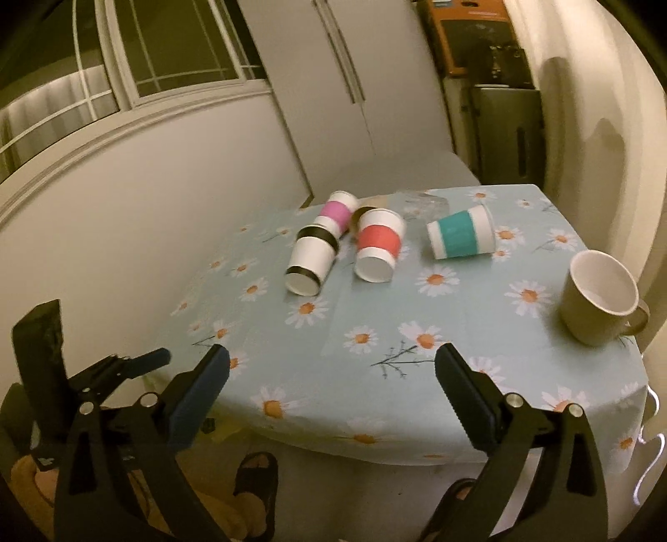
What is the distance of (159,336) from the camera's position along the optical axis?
1.409 ft

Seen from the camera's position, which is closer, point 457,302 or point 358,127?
point 457,302

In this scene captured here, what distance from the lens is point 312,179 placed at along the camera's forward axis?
1700 mm

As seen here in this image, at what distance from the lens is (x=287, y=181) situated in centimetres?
151.8

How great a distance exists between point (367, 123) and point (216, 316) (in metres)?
1.422

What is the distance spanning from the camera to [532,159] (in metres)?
0.751

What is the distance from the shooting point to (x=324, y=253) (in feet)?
1.237

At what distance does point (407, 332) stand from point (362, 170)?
78.2 cm

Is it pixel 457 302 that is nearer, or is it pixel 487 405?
pixel 487 405

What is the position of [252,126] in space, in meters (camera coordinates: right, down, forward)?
(-0.429, -0.826, 1.191)

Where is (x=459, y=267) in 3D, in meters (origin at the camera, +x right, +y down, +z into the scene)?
(0.180, -0.014, 0.329)

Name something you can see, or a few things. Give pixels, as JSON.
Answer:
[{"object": "window", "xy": [125, 63]}, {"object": "whole beige mug", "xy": [598, 298]}]

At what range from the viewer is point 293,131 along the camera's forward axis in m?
1.482

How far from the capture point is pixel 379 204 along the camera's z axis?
420 mm

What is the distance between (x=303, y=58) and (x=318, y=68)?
0.117m

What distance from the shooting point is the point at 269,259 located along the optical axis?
50.9 centimetres

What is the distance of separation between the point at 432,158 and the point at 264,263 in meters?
0.711

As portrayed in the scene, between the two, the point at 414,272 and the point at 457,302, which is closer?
the point at 457,302
